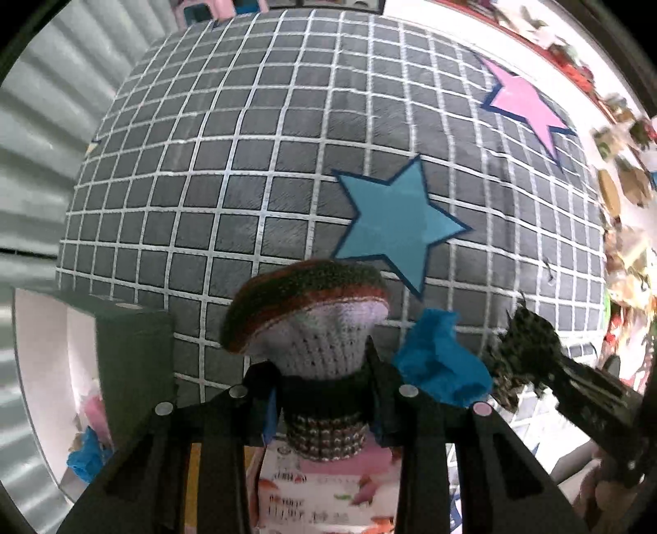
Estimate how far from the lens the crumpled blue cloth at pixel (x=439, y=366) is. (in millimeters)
147 mm
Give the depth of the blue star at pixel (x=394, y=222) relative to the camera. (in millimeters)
196 mm
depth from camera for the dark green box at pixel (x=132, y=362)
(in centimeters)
13.1 cm
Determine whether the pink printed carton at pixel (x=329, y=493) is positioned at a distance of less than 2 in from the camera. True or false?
False
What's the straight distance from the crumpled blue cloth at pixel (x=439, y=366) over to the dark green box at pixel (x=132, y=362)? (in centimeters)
21.0 cm
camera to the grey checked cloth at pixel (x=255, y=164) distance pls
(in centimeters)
19.8 cm
